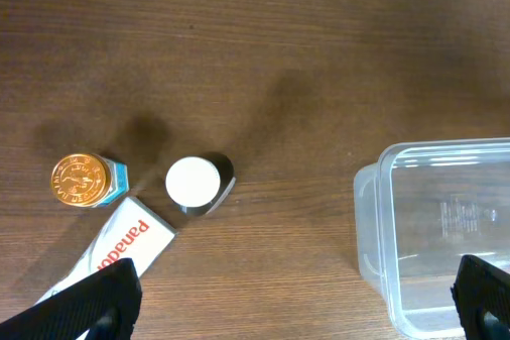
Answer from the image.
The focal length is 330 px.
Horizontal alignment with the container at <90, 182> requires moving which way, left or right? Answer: My answer: left.
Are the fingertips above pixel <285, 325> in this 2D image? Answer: Yes.
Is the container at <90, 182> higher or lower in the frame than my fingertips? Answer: In the frame, the container at <90, 182> appears higher than the fingertips.
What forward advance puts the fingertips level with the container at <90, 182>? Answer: Approximately 5.3 in.
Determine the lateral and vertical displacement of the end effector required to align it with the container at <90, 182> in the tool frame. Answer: Shift 6.1 in left and 1.9 in down.
